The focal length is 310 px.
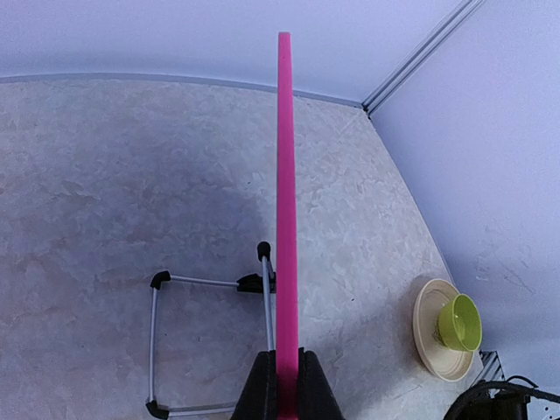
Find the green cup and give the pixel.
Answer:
(458, 321)

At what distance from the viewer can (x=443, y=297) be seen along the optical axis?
21.24 inches

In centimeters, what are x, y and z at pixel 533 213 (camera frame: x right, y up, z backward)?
(53.4, -0.5, -50.2)

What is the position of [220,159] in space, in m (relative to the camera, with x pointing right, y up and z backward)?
(-0.088, 0.075, -0.445)

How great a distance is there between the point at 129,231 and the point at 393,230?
0.47 m

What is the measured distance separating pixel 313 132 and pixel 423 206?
0.36 meters

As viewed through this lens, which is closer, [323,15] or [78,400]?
[78,400]

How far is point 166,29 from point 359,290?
519mm

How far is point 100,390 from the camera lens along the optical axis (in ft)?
0.75

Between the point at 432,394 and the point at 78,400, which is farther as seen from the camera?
the point at 432,394

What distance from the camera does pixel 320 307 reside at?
1.337ft

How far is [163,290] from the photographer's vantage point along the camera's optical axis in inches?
12.44

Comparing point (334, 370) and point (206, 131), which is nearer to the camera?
point (334, 370)

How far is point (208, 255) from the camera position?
364 mm

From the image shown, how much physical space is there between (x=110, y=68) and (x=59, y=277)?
36.0 centimetres

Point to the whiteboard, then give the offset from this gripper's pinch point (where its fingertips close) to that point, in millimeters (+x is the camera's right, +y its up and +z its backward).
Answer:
[284,175], offset (0, 63, -10)

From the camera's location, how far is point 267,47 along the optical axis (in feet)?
1.75

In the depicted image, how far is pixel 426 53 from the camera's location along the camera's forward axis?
64.6cm

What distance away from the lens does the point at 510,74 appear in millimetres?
498
